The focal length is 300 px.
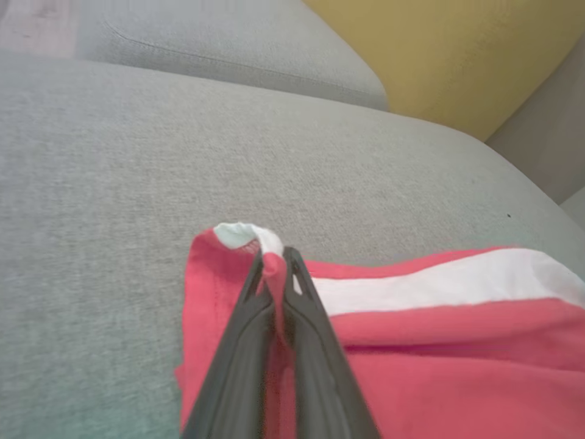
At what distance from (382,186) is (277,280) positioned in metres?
0.18

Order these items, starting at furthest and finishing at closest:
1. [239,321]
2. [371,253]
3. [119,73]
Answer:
[119,73]
[371,253]
[239,321]

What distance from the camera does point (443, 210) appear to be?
259 mm

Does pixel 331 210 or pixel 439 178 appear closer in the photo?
pixel 331 210

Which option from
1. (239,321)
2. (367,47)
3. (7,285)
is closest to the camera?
(239,321)

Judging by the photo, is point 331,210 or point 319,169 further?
point 319,169

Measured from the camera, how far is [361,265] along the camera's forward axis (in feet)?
0.57

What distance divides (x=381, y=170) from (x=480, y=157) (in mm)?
273

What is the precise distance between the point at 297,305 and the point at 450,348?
0.10 m

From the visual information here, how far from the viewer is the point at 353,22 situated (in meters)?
0.79

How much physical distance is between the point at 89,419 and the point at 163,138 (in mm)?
152

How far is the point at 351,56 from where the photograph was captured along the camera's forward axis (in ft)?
2.15

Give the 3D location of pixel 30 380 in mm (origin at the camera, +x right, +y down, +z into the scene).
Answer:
(-82, 51, 84)

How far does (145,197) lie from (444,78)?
659 mm

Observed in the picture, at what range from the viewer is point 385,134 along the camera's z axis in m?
0.34

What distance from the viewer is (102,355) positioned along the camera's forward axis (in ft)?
0.32

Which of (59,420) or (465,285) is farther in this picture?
(465,285)

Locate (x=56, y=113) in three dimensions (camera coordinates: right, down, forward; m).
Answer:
(-0.137, -0.062, 0.166)

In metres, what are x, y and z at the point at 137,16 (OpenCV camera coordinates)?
(-0.210, -0.275, 0.395)

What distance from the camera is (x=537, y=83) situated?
684 millimetres

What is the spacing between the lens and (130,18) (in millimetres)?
391

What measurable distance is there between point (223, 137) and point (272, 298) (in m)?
0.16

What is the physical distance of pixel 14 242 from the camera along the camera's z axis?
10.8 cm
